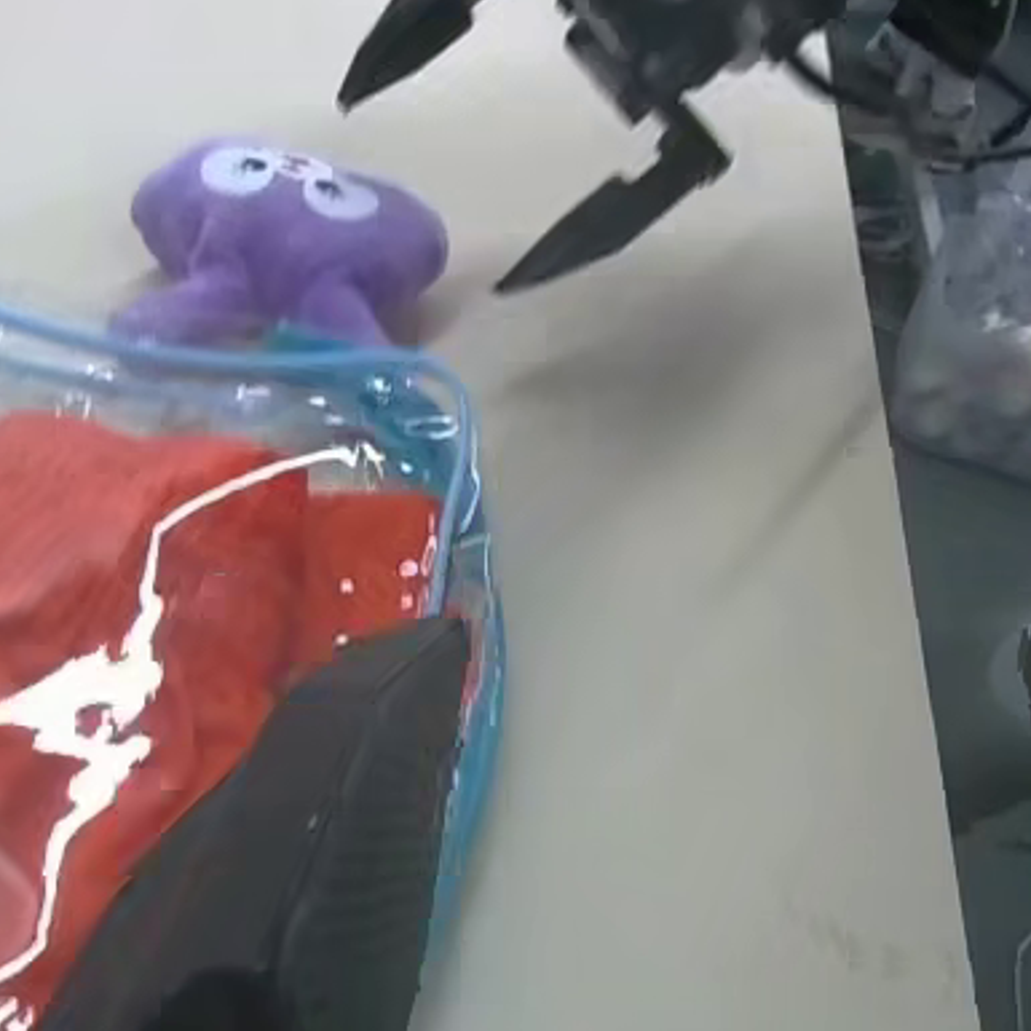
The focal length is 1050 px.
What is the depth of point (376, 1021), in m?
0.072
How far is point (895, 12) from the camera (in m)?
0.311
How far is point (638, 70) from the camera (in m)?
0.301
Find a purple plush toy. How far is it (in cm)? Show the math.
Location: (274, 239)
Edges: (141, 230), (435, 278)
Apparent size = √((435 - 141)² + (278 - 230)²) = 298 px
True size ≈ 9.6 cm
Distance from the camera = focal length × true size / apparent size = 1050 × 9.6 / 298 = 33.8 cm
